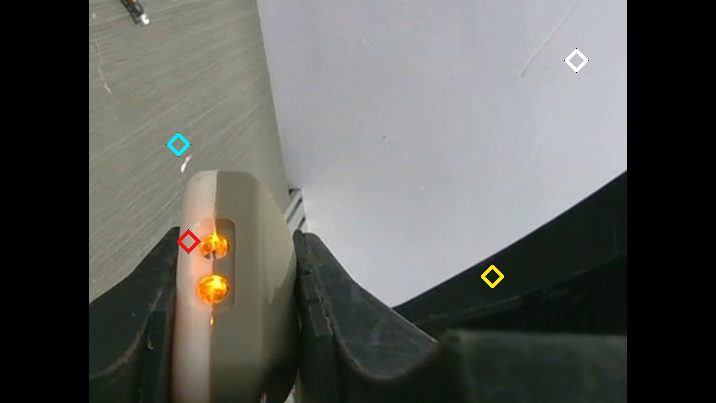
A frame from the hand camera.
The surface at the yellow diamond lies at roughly 19.9 centimeters from the camera.
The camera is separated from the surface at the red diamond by 10.3 centimeters.
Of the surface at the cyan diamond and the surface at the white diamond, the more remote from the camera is the surface at the white diamond.
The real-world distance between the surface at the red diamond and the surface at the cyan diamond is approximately 42.9 centimeters.
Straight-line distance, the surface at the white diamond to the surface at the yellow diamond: 62.9 centimeters.
